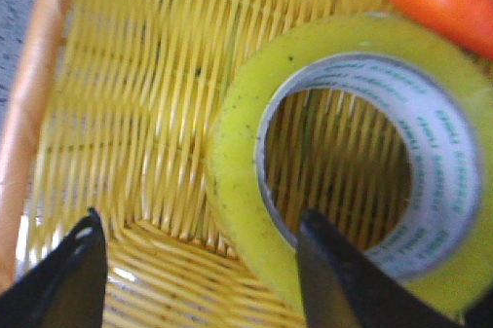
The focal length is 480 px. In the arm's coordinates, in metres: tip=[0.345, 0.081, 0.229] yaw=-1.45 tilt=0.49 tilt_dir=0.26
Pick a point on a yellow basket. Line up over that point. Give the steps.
Yellow basket: at (157, 1)
Spot straight below the gripper: (215, 215)
Error right in the image ≈ -0.024 m
Error up in the image ≈ 0.102 m
Image right, in the arm's axes = (cos(yaw), sin(yaw)) = (cos(-1.45), sin(-1.45)) = (0.121, -0.993)
Image up, in the arm's axes = (-sin(yaw), cos(yaw)) = (0.993, 0.121)
Move = error right × image right + error up × image up = -0.024 × (0.121, -0.993) + 0.102 × (0.993, 0.121) = (0.098, 0.036) m
New position = tip + move = (0.345, 0.081) + (0.098, 0.036) = (0.443, 0.117) m
Length of the move = √(0.098² + 0.036²) = 0.104 m
Lined up before moving (within 0.02 m)? 0.104 ≥ 0.02, so no
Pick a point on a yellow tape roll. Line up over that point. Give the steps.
Yellow tape roll: at (442, 250)
Spot straight below the gripper: (215, 215)
Error right in the image ≈ 0.084 m
Error up in the image ≈ -0.012 m
Image right, in the arm's axes = (cos(yaw), sin(yaw)) = (cos(-1.45), sin(-1.45)) = (0.121, -0.993)
Image up, in the arm's axes = (-sin(yaw), cos(yaw)) = (0.993, 0.121)
Move = error right × image right + error up × image up = 0.084 × (0.121, -0.993) + (-0.012) × (0.993, 0.121) = (-0.002, -0.085) m
New position = tip + move = (0.345, 0.081) + (-0.002, -0.085) = (0.343, -0.004) m
Length of the move = √((-0.002)² + (-0.085)²) = 0.085 m
Lined up before moving (within 0.02 m)? 0.085 ≥ 0.02, so no
